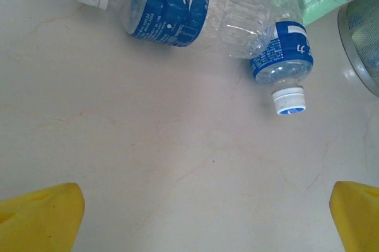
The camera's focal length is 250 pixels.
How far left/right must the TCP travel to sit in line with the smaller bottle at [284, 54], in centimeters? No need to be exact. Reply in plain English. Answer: The arm's lateral step to align the jaws with the smaller bottle at [284, 54] is 8 centimeters to the right.
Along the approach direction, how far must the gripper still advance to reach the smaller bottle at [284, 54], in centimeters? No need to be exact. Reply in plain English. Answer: The along-axis distance from the fingertips to the smaller bottle at [284, 54] works out to 17 centimeters.
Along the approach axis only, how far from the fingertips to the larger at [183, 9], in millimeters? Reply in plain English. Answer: The along-axis distance from the fingertips to the larger at [183, 9] works out to 121 millimeters.
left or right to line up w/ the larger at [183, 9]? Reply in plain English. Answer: The side of the gripper that the larger at [183, 9] is on is the left.
